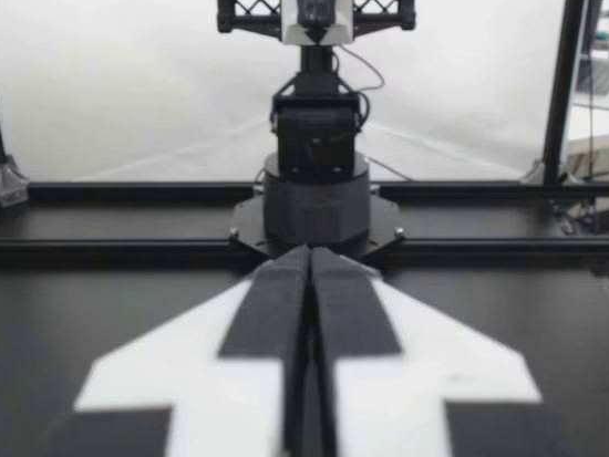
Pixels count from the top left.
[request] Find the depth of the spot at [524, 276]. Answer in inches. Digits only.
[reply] 29.0
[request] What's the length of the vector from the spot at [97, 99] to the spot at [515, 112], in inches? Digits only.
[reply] 22.3
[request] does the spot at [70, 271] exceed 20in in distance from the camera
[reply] yes
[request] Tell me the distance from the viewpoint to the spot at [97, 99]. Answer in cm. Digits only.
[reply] 97.6
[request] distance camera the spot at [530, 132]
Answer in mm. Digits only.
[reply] 947
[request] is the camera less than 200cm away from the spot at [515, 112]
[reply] yes
